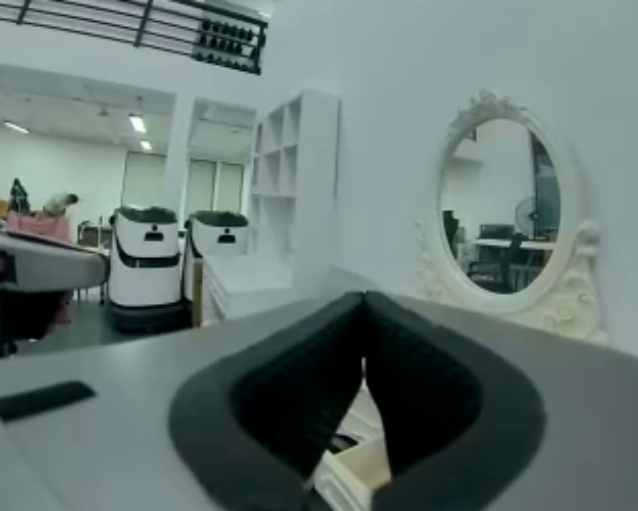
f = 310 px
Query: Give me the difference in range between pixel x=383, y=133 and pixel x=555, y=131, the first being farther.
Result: Approximately 0.69 m.
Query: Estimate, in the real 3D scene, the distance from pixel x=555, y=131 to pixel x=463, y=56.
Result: Approximately 0.48 m.
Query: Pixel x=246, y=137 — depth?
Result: Approximately 5.28 m.
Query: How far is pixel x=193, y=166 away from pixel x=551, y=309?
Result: Approximately 6.98 m.
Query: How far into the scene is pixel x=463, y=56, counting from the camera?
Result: Approximately 0.88 m.
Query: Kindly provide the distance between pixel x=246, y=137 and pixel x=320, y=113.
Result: Approximately 4.05 m.
